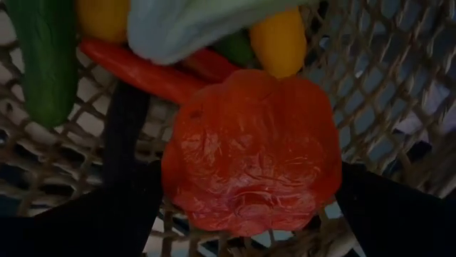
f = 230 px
Is the green cucumber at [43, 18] located right or left of the gripper in the camera view?
left
The red-to-orange pepper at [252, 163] is the target. Which way does the green cucumber have to move in the image to reach it, right or left?
right
Moving the gripper 4 centimetres ahead, are its fingertips carried past the green cucumber? Write 1 for yes and 0 for no.
0
Should the gripper go up or down in the frame to approach the red-to-orange pepper?
up
To reach the red-to-orange pepper, which is stationary, would the green cucumber move closer to the camera or farther from the camera?
closer
If the gripper has to get away from the green cucumber, which way should it move vertically in the image, down or up?
down
